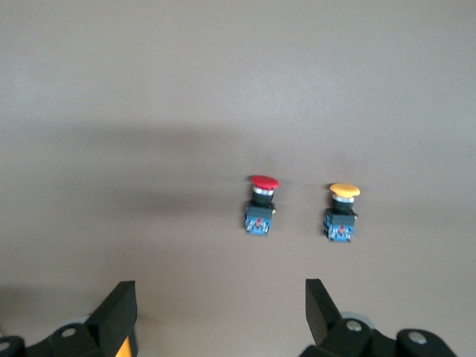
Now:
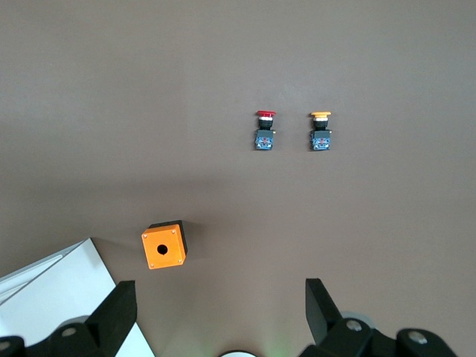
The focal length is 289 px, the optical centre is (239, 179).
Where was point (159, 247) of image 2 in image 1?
out of view
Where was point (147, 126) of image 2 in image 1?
[87, 181]
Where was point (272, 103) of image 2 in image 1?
[274, 164]
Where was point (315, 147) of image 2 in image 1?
[331, 237]
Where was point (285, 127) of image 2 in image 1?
[291, 200]
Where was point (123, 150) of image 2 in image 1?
[49, 212]
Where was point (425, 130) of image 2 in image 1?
out of view
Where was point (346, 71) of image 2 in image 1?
[388, 129]
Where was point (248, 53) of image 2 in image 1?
[246, 89]
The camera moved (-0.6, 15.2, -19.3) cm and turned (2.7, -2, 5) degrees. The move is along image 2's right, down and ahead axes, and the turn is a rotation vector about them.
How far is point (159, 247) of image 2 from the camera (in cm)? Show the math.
In image 1: out of view, so can't triangulate
Depth ≈ 58.3 cm
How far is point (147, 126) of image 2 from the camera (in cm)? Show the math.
In image 1: (87, 181)
Lens distortion: small
With the camera's turn undone = (87, 181) rotated by (-2.7, 2, -5) degrees = (101, 207)
Disparity in y = 207 − 126 = 81 px
Pixels from centre = 207 − 179 = 28 px
Depth = (focal length × move down − pixels from centre × move ahead) ÷ disparity = (289 × 15.2 − 28 × (-19.3)) ÷ 81 = (4392.8 − (-540.4)) ÷ 81 = 4933.2 ÷ 81 = 60.9 cm
